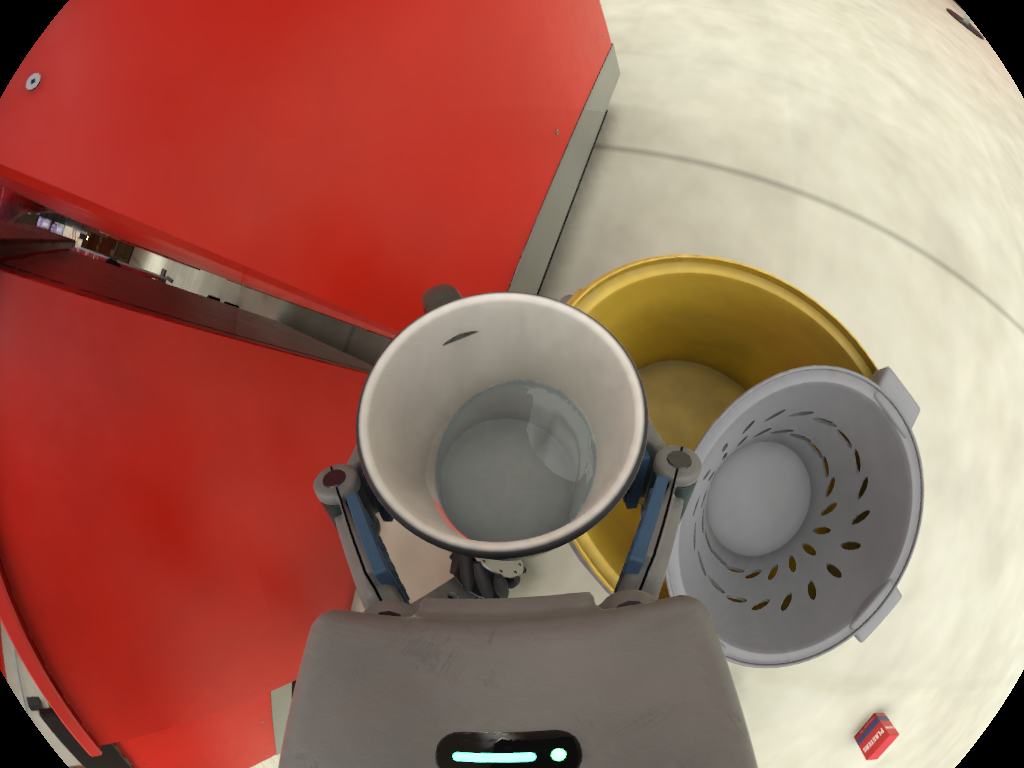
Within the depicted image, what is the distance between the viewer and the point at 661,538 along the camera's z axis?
7.3 cm

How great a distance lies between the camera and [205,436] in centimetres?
29.8

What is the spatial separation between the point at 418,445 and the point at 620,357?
0.083m

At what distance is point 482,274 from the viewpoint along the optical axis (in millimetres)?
360

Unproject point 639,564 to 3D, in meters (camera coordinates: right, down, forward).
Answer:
(0.029, 0.041, 0.069)

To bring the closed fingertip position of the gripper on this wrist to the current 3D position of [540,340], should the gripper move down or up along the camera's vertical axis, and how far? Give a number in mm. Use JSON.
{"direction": "up", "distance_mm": 32}

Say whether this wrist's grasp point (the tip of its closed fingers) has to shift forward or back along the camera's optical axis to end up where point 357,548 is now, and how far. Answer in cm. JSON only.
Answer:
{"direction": "back", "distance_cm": 6.1}

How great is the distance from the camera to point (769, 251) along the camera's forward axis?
17.26 inches

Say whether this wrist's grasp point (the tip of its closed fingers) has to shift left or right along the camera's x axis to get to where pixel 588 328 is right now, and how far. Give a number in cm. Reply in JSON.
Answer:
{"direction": "right", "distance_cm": 2.6}

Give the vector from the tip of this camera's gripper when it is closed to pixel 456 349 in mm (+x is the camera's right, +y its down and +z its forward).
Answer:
(-17, -29, -10)

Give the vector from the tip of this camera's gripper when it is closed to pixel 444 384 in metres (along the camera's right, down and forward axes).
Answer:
(-0.024, -0.016, 0.001)

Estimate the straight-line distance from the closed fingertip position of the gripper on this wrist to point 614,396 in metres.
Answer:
0.047

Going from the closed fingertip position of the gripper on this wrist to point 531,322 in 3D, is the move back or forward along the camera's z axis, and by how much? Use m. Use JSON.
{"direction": "back", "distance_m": 0.018}

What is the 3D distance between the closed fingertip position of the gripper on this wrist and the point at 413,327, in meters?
0.053

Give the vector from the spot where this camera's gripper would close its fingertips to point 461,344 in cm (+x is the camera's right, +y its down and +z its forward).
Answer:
(-1.5, -3.1, -1.1)

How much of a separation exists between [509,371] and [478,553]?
8.5 cm

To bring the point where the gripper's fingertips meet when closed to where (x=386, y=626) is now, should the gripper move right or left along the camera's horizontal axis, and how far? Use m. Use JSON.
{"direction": "left", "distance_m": 0.018}

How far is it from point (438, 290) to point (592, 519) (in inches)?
3.73

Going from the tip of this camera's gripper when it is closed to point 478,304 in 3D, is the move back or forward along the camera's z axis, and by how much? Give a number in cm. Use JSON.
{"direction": "back", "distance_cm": 2.5}

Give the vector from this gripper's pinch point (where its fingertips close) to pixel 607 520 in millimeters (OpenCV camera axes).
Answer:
(93, 113, 176)
